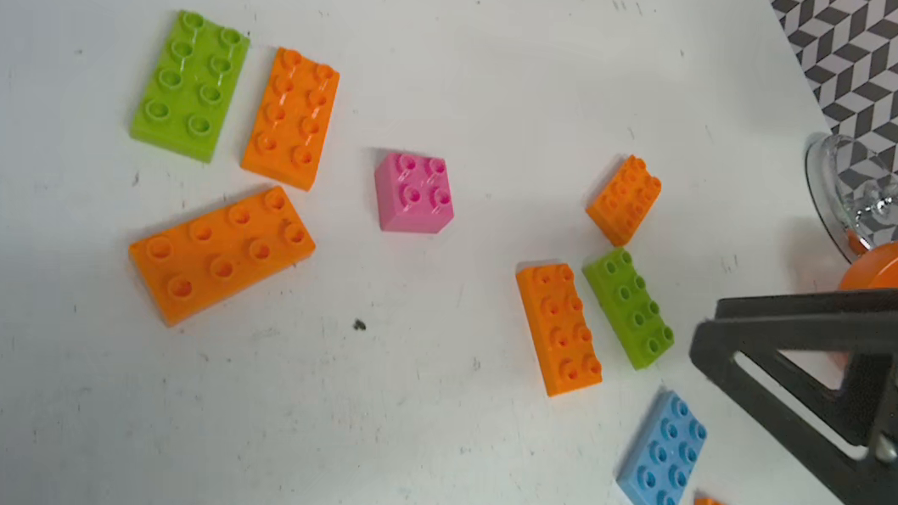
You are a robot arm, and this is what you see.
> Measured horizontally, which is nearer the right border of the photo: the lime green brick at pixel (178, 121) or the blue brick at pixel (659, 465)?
The blue brick
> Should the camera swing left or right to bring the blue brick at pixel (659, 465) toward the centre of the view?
Right
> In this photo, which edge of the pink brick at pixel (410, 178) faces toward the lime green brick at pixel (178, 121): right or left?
Left
